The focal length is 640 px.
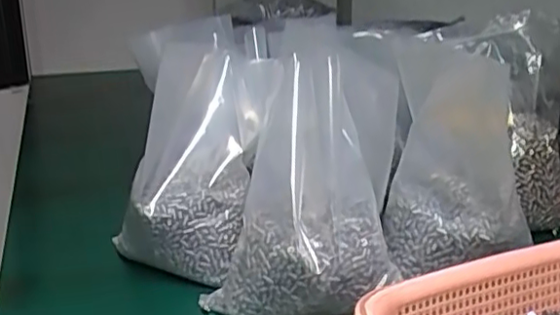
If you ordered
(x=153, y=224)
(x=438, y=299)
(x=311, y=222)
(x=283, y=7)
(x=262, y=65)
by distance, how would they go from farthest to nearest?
(x=283, y=7), (x=262, y=65), (x=153, y=224), (x=311, y=222), (x=438, y=299)

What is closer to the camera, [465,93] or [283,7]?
[465,93]

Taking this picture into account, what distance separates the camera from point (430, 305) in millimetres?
437

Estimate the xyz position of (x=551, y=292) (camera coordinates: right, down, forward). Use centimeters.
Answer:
(20.5, 10.2, 48.9)

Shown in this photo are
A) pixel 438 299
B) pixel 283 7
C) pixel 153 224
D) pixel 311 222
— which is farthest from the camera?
pixel 283 7

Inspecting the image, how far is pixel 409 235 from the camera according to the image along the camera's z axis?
1.835 ft

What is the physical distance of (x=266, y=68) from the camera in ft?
2.104

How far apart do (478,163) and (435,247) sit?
8.0cm

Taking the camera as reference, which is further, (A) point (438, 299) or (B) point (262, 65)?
(B) point (262, 65)

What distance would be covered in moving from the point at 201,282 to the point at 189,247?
0.120 ft

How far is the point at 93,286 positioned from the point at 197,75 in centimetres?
22.5

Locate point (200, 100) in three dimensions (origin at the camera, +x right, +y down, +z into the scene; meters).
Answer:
(-0.070, -0.049, 0.555)

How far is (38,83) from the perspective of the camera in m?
1.773

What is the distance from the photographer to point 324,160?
0.496 meters

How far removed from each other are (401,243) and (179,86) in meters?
0.237

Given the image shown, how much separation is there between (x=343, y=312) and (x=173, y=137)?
203 mm

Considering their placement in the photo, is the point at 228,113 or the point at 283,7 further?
the point at 283,7

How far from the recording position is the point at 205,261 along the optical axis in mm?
564

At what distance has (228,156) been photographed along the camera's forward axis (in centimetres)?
57.3

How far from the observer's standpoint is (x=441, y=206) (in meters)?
0.556

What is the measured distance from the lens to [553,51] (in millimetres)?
642

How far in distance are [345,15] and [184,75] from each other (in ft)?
3.575

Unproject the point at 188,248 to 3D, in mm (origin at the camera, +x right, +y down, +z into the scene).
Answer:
(-81, 80, 560)
